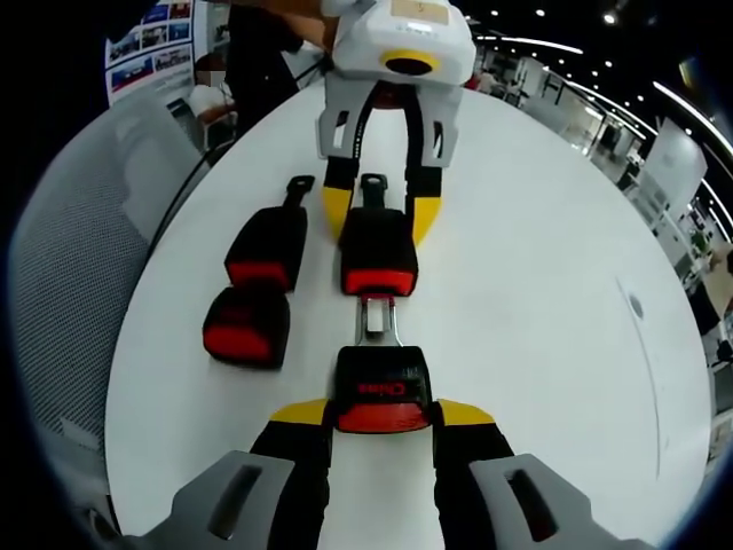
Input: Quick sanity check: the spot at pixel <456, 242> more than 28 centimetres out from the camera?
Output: Nope.
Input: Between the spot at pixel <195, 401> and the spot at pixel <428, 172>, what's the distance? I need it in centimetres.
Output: ~23.5 centimetres.
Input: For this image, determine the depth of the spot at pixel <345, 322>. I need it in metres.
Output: ~0.163 metres.
